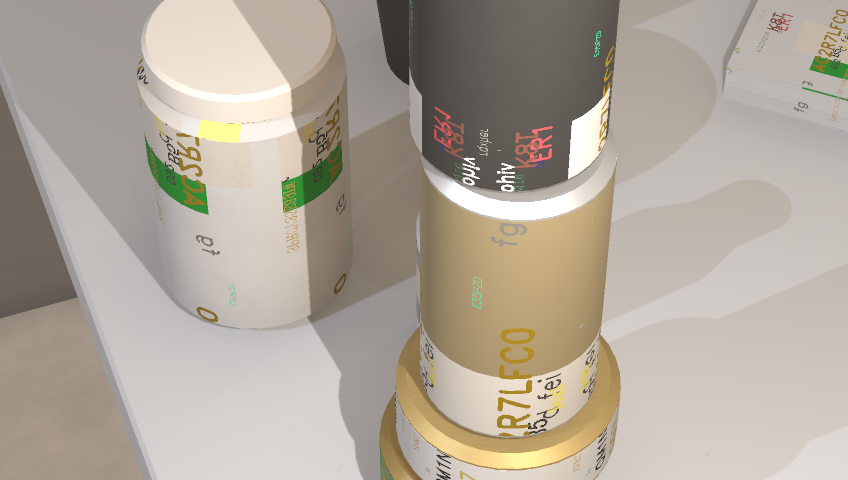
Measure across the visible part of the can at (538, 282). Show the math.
Real span ~ 6.4 cm
Edges: (420, 282), (604, 282)
Apparent span = 604 - 420 = 184 px
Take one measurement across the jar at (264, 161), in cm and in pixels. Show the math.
Real span ~ 8.1 cm
Edges: (149, 166), (349, 159)
Apparent span = sqrt((349 - 149)**2 + (166 - 159)**2) = 200 px
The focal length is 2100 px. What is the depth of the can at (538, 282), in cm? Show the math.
Distance from the camera = focal length * real span / apparent span = 2100 * 6.4 / 184 = 73.0 cm
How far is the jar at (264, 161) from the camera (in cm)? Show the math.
Distance from the camera = focal length * real span / apparent span = 2100 * 8.1 / 200 = 85.0 cm
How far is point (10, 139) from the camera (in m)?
1.92
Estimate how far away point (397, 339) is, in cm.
89.4
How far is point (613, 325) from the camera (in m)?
0.90
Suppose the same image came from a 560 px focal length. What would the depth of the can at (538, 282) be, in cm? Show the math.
Distance from the camera = focal length * real span / apparent span = 560 * 6.4 / 184 = 19.5 cm
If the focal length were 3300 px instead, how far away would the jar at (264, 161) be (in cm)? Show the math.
Distance from the camera = focal length * real span / apparent span = 3300 * 8.1 / 200 = 133.7 cm
